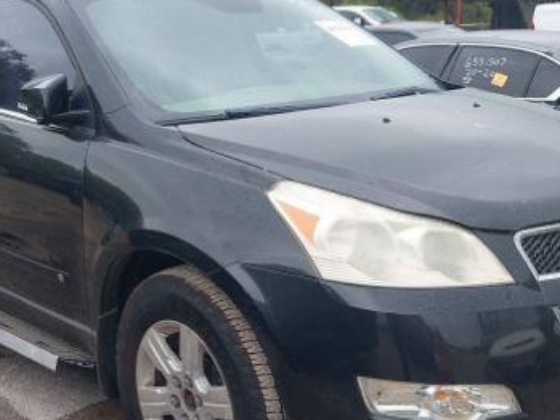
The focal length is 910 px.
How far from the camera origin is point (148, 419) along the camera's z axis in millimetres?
3131

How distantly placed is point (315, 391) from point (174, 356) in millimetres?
635

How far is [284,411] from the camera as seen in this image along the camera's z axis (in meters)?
2.63

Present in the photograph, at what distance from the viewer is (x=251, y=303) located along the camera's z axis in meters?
2.64

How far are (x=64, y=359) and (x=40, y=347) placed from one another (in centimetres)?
16

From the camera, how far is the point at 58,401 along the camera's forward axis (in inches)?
158

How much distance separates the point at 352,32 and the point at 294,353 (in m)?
2.13

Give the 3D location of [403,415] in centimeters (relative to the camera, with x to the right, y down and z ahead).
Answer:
(34, 57, 249)

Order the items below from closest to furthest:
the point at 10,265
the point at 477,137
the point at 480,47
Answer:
the point at 477,137, the point at 10,265, the point at 480,47

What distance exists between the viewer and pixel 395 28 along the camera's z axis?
1147cm

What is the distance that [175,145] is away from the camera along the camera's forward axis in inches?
119

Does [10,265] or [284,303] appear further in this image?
[10,265]

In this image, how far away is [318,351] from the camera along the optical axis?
99.2 inches

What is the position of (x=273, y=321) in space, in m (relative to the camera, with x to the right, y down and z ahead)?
(-0.02, 0.32, 2.58)

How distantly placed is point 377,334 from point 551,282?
0.53 metres

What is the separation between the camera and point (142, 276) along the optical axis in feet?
10.4

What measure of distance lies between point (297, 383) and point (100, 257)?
3.19 feet

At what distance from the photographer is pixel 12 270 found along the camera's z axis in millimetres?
3748

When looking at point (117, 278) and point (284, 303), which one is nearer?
point (284, 303)

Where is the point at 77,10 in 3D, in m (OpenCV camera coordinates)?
(-0.79, -0.78, 3.55)

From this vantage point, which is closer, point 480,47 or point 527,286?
point 527,286

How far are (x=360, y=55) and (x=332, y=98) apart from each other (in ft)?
1.88

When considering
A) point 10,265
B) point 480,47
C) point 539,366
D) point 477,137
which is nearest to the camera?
point 539,366
